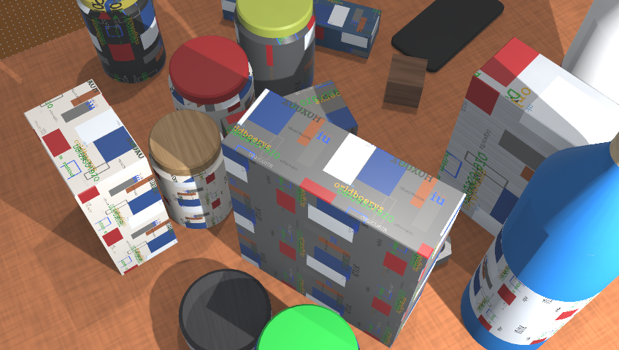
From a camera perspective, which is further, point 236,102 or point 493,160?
point 236,102

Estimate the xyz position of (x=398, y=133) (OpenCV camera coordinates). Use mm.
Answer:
(100, -47, 770)

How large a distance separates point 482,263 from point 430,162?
0.591 feet

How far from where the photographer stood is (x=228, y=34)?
2.745 ft

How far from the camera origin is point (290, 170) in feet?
1.615

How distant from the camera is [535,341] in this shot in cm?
60.6

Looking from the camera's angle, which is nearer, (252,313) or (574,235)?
(574,235)

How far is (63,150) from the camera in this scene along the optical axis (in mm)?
557

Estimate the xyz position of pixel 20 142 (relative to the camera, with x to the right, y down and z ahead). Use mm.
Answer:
(-317, -36, 757)

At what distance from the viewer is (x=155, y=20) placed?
2.469 ft

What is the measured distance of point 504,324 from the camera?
58.9 centimetres

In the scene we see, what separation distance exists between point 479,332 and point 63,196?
44.2 centimetres

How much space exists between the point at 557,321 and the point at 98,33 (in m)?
0.525

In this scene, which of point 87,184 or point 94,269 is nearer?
point 87,184

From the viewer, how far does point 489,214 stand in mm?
687

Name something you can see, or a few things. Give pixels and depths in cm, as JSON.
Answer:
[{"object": "box", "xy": [104, 173], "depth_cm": 54.7}, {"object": "phone", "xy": [445, 29], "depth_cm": 83.4}, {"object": "can", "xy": [224, 311], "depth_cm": 63.0}, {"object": "cube", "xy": [405, 80], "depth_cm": 75.7}]

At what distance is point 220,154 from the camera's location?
629mm

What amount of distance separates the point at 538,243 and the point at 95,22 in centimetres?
48.8
